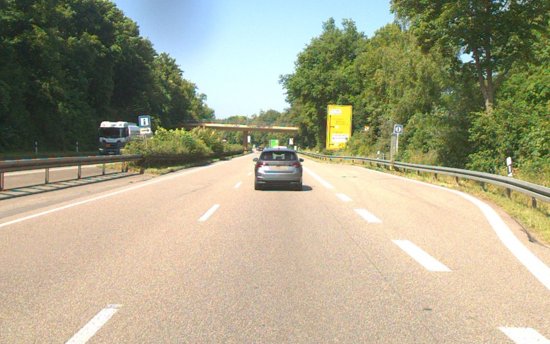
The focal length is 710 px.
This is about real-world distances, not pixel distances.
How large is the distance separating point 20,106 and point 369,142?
33.1m

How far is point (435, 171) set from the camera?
1307 inches

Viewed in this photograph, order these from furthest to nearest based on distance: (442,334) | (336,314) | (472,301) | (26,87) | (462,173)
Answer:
(26,87) > (462,173) > (472,301) > (336,314) > (442,334)

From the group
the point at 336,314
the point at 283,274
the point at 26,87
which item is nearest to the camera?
the point at 336,314

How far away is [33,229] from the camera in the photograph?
42.7 feet

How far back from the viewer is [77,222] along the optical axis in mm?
14283

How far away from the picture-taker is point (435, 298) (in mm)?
7407

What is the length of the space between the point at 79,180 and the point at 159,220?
14455 millimetres

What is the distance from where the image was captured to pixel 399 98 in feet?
175

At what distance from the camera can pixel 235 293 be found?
7.59 metres

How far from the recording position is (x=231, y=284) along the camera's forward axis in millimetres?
8069

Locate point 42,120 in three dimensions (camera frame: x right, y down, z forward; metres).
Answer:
(-23.61, -5.02, 72.83)

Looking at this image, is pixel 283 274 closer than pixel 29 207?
Yes

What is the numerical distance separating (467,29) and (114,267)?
22.8m

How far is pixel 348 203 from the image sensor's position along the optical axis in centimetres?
1970

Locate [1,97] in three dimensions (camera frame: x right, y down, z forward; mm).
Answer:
(-21627, -5666, 56975)

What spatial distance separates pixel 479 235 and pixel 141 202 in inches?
385

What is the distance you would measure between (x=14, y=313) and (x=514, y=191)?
18.7 metres

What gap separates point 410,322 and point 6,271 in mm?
5045

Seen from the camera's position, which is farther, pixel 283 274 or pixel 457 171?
pixel 457 171

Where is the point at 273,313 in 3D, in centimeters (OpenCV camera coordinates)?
(-1, 127, 674)

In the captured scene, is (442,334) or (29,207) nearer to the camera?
(442,334)

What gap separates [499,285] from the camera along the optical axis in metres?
8.16
